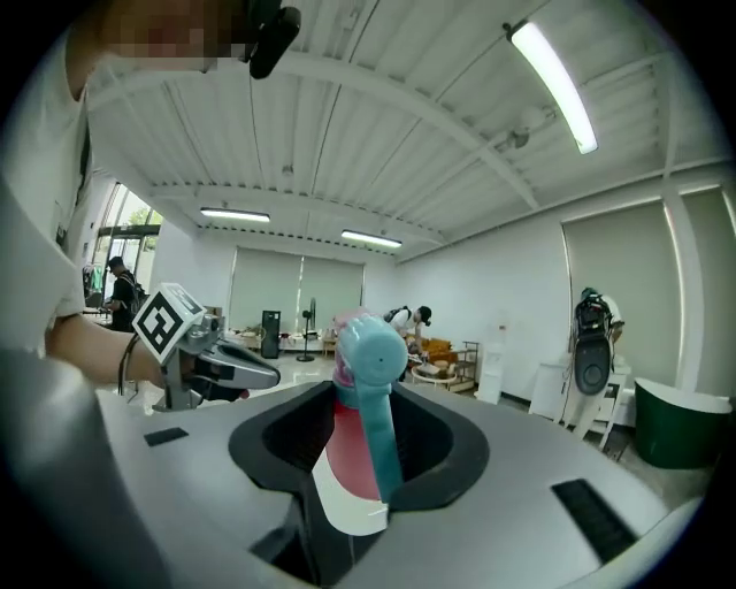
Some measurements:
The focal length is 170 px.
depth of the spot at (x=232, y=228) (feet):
10.7
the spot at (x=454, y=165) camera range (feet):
5.1
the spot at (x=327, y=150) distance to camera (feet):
4.9
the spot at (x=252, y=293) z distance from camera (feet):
12.0
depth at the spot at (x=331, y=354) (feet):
13.4
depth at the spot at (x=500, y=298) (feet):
7.8
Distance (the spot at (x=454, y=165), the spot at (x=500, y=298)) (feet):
6.8
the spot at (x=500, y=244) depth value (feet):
7.9
